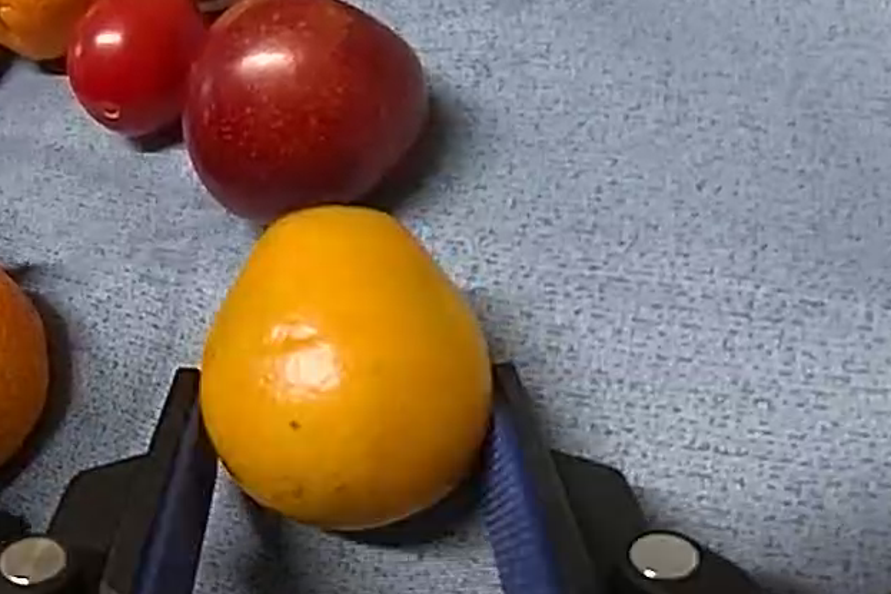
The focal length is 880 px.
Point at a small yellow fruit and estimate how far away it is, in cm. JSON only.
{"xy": [343, 401], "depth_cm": 9.7}
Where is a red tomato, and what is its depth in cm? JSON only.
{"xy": [136, 39], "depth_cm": 17.1}
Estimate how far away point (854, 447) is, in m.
0.101
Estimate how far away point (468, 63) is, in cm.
16.4
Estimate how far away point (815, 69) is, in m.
0.137
